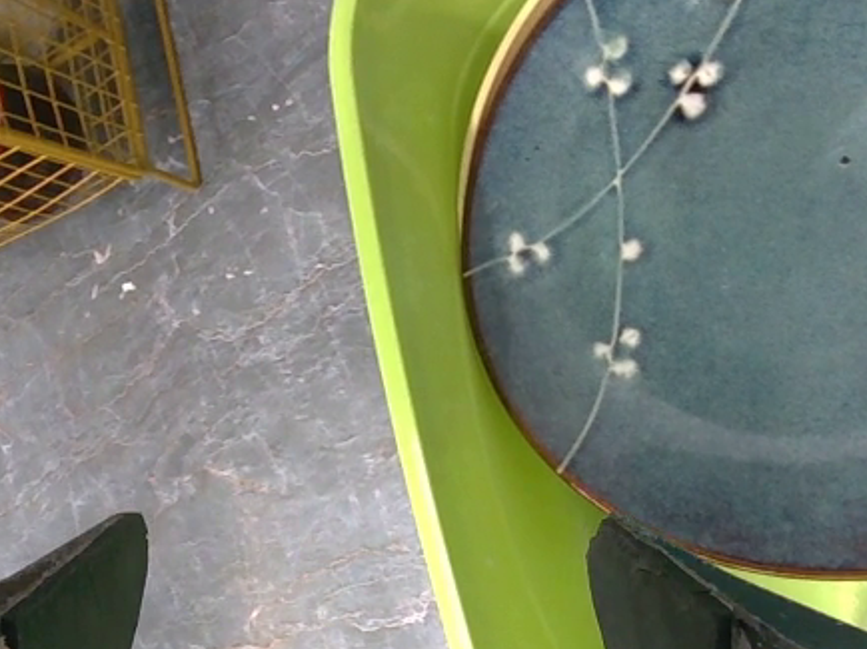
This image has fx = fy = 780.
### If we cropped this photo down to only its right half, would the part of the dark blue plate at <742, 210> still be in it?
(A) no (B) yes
(B)

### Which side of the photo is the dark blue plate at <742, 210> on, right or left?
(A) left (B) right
(B)

